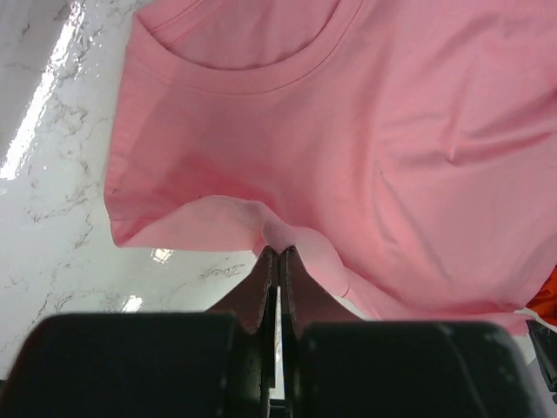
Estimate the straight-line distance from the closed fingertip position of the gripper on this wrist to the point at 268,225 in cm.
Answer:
1.4

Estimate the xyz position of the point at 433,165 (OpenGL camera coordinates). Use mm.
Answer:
(144, 43, -324)

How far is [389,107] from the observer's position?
279 mm

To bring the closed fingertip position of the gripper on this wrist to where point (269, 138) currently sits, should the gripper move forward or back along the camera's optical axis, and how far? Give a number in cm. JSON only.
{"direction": "forward", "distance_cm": 10.6}

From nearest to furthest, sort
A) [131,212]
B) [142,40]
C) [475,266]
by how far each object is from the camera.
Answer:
[142,40] < [131,212] < [475,266]

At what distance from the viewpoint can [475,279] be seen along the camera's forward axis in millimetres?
440

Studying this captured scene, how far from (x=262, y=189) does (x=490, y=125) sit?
0.234m

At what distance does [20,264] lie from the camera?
0.233m

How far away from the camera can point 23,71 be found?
0.608 feet

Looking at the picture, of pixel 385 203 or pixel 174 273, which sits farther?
pixel 385 203

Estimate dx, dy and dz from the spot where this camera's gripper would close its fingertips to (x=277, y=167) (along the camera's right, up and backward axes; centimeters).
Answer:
(-0.3, 5.2, -12.0)

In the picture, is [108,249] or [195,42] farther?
[108,249]

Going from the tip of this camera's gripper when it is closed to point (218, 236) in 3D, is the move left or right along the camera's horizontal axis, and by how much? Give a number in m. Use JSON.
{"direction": "left", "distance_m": 0.046}

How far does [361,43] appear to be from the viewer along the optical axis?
246 mm

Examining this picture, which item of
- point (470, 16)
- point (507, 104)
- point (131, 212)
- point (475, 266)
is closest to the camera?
point (131, 212)

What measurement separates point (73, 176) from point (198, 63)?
4.29 inches

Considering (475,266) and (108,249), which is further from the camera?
(475,266)

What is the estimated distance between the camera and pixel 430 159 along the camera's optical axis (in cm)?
32.0

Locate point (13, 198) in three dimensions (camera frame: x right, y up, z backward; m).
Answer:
(-0.170, 0.007, -0.213)

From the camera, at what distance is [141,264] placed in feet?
0.875

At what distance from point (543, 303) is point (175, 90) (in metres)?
0.601

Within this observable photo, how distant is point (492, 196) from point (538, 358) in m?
0.256

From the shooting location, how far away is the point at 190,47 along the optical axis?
0.209 m

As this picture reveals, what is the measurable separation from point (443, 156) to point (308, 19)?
0.604ft

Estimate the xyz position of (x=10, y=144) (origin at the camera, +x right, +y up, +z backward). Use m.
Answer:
(-0.161, 0.039, -0.199)

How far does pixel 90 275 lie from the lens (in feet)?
0.840

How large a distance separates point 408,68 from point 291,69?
0.330 ft
